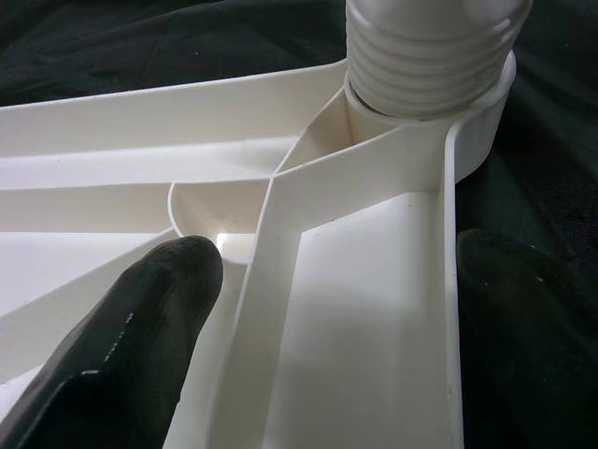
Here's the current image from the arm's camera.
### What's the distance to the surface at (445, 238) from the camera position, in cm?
9.5

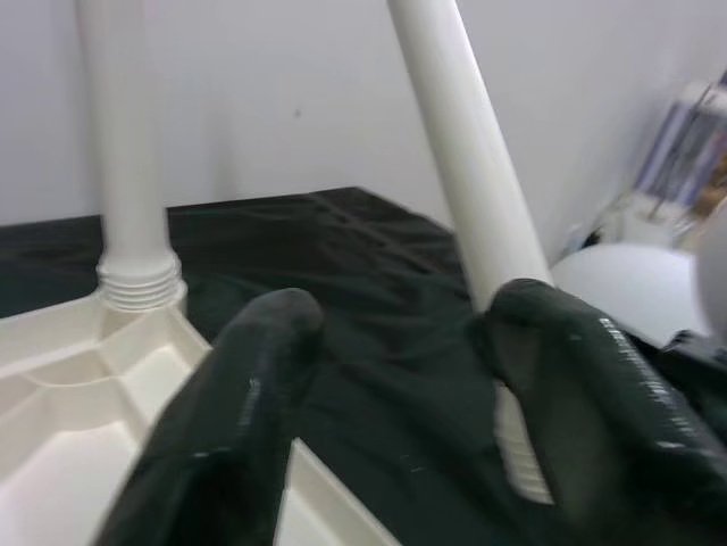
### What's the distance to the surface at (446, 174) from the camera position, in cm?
20.5

